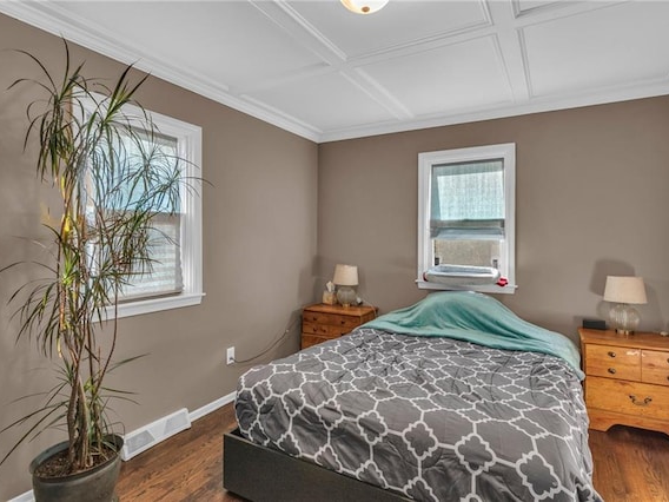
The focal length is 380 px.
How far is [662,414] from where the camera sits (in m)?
2.57

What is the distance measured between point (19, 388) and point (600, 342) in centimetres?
364

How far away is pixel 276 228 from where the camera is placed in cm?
381

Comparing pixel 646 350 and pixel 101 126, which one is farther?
pixel 646 350

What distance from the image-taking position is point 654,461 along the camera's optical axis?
2.36 meters

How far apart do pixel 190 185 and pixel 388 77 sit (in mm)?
1706

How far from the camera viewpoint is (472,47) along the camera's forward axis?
2.39m

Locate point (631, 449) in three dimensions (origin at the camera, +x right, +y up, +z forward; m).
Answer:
(1.99, -1.32, 2.50)

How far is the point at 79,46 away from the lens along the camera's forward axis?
2.25m

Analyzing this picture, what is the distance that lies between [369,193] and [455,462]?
3.03 meters

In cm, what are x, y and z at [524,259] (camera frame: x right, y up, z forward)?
(172, -8, 341)

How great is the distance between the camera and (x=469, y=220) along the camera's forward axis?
366cm

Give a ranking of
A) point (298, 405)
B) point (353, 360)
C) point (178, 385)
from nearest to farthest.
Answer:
point (298, 405)
point (353, 360)
point (178, 385)

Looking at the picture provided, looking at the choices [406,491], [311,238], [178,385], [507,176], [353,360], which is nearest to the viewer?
[406,491]

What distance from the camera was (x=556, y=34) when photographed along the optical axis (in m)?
2.23

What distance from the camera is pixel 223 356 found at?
10.6ft

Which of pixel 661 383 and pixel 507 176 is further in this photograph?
pixel 507 176

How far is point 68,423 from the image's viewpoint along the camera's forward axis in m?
1.81

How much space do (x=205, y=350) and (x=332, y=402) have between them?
5.27 feet

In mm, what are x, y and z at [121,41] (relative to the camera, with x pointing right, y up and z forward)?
(-1292, 1272, 2340)

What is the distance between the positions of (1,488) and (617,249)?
14.2 feet

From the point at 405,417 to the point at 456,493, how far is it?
1.09 feet
